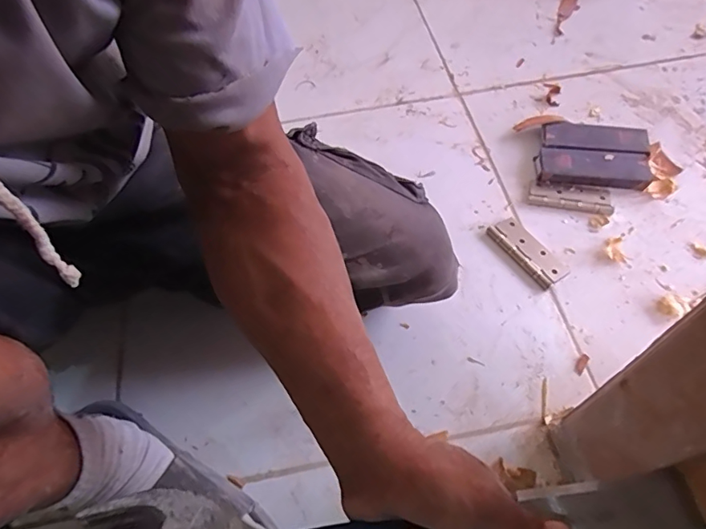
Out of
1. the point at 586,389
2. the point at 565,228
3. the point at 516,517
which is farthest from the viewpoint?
the point at 565,228

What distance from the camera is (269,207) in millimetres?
314

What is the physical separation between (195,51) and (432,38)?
72.0 centimetres

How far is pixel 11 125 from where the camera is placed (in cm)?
22.1

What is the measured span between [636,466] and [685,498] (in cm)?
3.7

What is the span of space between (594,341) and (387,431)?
35.5 cm

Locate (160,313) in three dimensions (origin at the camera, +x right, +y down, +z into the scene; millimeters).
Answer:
(-228, 59, 575)

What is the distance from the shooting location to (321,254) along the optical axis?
12.44 inches

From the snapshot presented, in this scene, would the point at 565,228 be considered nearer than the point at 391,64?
Yes

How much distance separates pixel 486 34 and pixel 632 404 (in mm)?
733

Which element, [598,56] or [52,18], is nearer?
[52,18]

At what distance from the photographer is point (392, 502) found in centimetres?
27.4

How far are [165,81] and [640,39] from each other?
0.881m

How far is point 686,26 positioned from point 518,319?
697 mm

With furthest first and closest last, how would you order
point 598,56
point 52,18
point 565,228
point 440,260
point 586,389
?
1. point 598,56
2. point 565,228
3. point 586,389
4. point 440,260
5. point 52,18

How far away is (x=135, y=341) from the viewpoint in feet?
1.837

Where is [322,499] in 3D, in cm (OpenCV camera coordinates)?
(-2.8, 22.2, 45.6)

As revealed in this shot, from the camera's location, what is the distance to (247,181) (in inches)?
12.45

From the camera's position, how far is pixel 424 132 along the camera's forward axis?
0.723m

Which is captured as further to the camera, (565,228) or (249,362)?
(565,228)

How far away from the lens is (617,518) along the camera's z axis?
292mm

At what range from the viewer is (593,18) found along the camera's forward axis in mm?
858

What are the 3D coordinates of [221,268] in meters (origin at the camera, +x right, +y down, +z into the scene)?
(-0.089, 0.002, 0.328)
